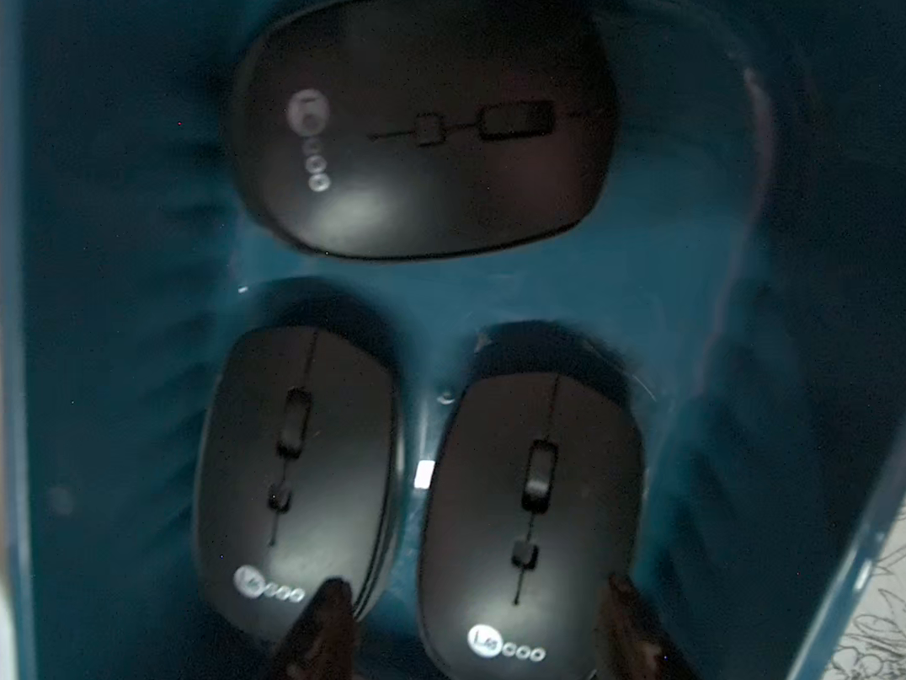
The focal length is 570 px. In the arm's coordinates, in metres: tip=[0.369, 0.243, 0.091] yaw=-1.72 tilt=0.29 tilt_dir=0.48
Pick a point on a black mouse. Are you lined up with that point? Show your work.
Black mouse: pixel (423, 114)
Going straight down, the gripper lands at: (514, 446)
Error right in the picture: about -0.021 m
Error up in the picture: about 0.078 m
Picture right, in the arm's axes = (cos(yaw), sin(yaw)) = (cos(-1.72), sin(-1.72)) = (-0.149, -0.989)
Picture up, in the arm's axes = (-sin(yaw), cos(yaw)) = (0.989, -0.149)
Move = error right * picture right + error up * picture up = -0.021 * (-0.149, -0.989) + 0.078 * (0.989, -0.149) = (0.080, 0.009) m
Target = tip + move = (0.369, 0.243) + (0.080, 0.009) = (0.449, 0.252) m
Length of the move = sqrt(0.080^2 + 0.009^2) = 0.081 m
Lined up (within 0.02 m)? 0.081 >= 0.02, so no
